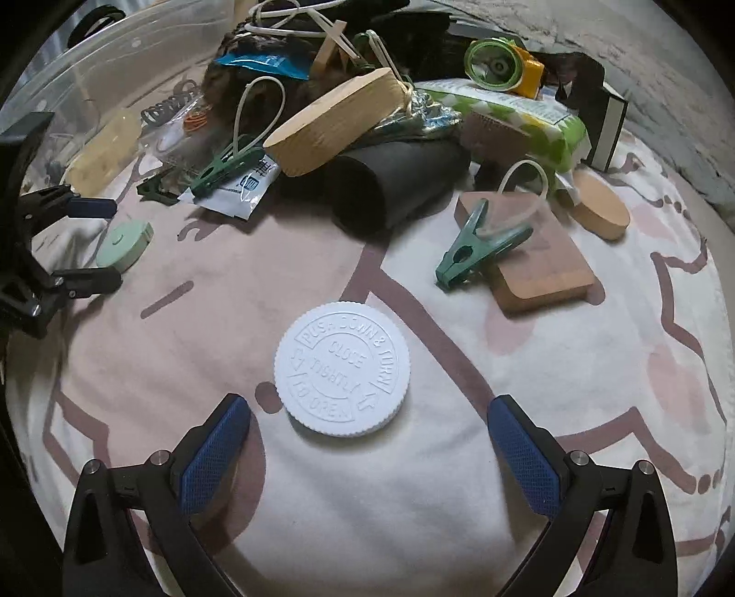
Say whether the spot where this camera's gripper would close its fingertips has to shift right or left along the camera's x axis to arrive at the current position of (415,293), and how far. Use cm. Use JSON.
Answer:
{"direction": "right", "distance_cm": 2.0}

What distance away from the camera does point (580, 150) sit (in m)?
0.14

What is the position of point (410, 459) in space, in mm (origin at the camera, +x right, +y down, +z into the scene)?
(15, 52, 93)

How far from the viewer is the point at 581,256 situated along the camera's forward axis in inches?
4.93

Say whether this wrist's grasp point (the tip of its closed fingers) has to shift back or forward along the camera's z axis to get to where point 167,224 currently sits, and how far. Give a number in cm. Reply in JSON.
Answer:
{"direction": "forward", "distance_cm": 2.4}

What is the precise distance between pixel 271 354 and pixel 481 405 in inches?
3.48

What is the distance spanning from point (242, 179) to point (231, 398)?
4.89 inches

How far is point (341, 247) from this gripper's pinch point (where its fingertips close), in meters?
0.07

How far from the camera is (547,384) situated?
0.10 m

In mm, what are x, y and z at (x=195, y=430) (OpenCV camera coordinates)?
(-57, 38, 75)

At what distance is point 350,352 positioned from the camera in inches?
3.81

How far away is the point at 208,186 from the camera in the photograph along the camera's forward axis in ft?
0.46

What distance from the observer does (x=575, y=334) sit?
115 millimetres

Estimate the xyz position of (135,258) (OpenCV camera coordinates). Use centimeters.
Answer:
(-15.7, -3.8, 14.0)

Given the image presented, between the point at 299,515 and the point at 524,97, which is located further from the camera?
the point at 524,97

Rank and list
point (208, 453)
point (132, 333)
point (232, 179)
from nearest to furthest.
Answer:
point (208, 453) → point (132, 333) → point (232, 179)

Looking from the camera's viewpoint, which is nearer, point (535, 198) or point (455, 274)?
point (455, 274)

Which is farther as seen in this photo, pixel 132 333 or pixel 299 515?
pixel 132 333

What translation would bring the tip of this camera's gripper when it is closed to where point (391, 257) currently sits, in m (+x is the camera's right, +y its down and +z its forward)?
(0.010, -0.065, 0.007)

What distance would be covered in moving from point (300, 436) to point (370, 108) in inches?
6.18

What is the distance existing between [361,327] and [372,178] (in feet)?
0.22

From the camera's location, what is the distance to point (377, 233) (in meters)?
0.14

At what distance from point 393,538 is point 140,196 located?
304mm

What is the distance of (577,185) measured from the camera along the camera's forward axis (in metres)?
0.15

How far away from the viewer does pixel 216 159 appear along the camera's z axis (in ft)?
0.46

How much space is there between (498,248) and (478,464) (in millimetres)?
91

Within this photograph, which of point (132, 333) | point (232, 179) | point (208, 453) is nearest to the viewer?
point (208, 453)
